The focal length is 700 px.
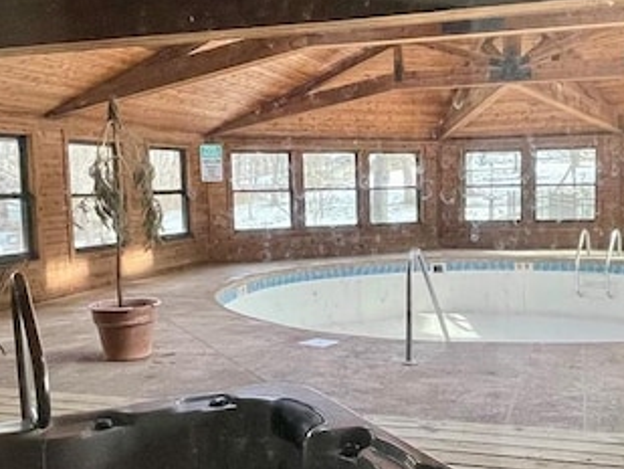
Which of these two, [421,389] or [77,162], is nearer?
[421,389]

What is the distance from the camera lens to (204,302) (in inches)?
275

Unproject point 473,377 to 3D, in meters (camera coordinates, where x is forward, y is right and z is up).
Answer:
(4.06, 0.95, -0.84)

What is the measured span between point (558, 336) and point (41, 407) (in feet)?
22.7

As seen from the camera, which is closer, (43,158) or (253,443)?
(253,443)

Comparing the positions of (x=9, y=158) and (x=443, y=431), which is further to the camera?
(x=9, y=158)

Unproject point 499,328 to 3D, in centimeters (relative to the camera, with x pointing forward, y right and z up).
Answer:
(849, 232, -116)

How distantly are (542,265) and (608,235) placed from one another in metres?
1.73

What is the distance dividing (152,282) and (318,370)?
4627 millimetres

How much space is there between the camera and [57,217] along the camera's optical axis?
7681 mm

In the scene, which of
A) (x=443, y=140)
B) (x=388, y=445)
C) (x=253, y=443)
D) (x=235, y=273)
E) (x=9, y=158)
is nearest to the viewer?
(x=388, y=445)

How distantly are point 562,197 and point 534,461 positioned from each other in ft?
26.7

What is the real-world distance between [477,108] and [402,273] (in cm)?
256

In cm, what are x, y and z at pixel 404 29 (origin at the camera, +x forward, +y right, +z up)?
(474, 64, 139)

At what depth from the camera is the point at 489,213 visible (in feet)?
35.1

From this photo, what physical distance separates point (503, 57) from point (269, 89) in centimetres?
318

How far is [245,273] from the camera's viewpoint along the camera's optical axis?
879 cm

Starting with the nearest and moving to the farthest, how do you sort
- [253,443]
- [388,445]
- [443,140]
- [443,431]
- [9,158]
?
1. [388,445]
2. [253,443]
3. [443,431]
4. [9,158]
5. [443,140]

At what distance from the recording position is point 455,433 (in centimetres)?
315

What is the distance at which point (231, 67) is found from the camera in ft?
20.1

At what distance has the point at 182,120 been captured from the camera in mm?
9150

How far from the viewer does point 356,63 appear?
354 inches

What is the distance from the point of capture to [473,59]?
26.0 feet
